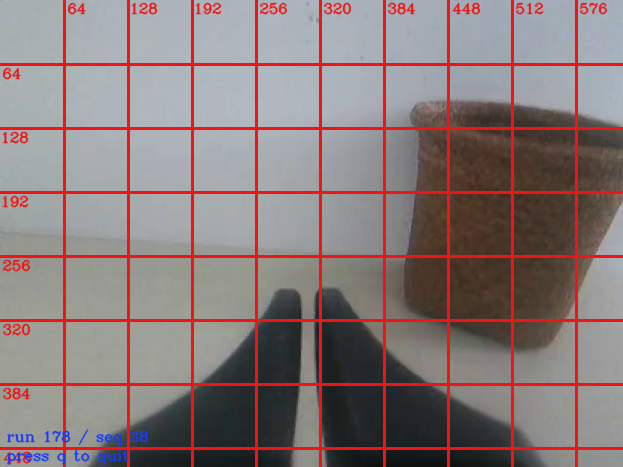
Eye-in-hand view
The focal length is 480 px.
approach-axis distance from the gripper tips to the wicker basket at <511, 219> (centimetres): 34.3
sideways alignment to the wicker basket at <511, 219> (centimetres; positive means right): 19.8
